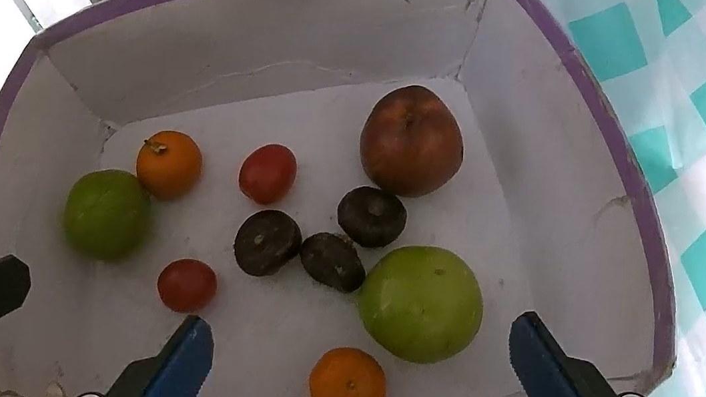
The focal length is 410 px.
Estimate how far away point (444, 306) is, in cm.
19.2
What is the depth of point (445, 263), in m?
0.202
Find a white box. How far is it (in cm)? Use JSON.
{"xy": [614, 142], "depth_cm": 17.0}
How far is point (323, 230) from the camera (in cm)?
25.9
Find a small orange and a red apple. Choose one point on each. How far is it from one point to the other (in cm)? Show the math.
Small orange: pixel (347, 383), depth ≈ 19.7 cm
Red apple: pixel (411, 150), depth ≈ 22.7 cm
Offset across the image ≈ 12.7 cm
Depth offset = 22.7 − 19.7 = 3.0 cm
Total distance = √(offset across the image² + depth offset²) = √(12.7² + 3.0²) = 13.0 cm
